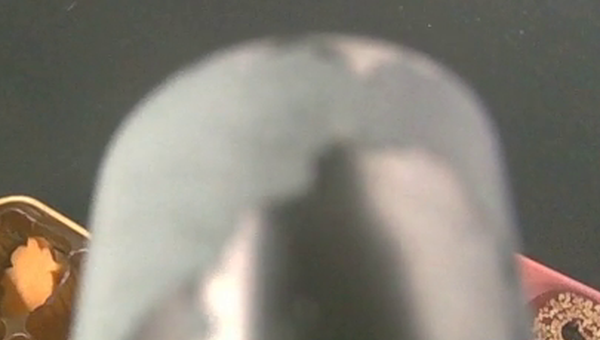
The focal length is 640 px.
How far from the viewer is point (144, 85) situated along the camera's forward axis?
385mm

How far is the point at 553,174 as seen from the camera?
0.381m

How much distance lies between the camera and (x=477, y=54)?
42.6cm

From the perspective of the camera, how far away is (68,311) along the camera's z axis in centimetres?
27.7

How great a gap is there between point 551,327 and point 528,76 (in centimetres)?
16.9

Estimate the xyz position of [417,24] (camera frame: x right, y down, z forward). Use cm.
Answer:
(7.7, -9.8, 43.5)

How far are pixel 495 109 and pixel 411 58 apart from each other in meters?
0.060

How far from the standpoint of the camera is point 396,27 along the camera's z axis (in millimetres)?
431

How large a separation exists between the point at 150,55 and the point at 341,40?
4.94 inches

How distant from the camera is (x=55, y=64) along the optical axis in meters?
0.388

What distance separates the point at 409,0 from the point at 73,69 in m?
0.232

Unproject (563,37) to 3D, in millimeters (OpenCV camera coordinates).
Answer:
(173, -88, 440)

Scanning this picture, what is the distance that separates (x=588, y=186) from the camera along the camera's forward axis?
1.244 ft

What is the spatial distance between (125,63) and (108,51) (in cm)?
1.5

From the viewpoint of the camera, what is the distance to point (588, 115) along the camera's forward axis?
16.00 inches

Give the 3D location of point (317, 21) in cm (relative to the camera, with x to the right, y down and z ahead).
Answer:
(1.1, -10.0, 42.8)

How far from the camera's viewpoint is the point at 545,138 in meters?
0.394
